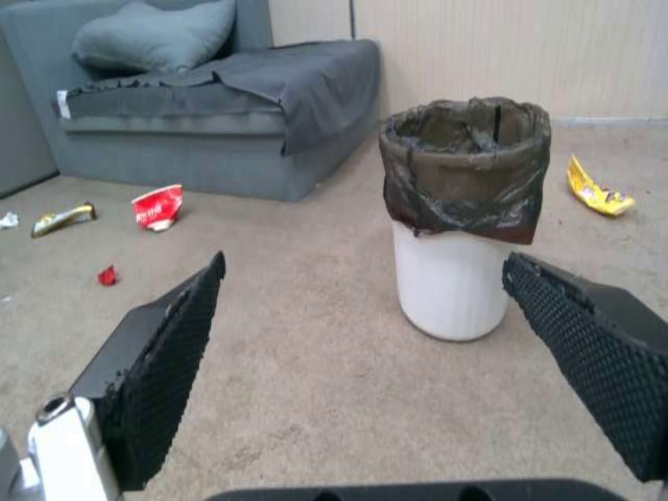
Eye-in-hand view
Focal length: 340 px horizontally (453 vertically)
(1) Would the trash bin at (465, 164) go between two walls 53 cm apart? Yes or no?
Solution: yes
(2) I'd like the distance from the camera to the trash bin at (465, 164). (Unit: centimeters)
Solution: 48.1 cm
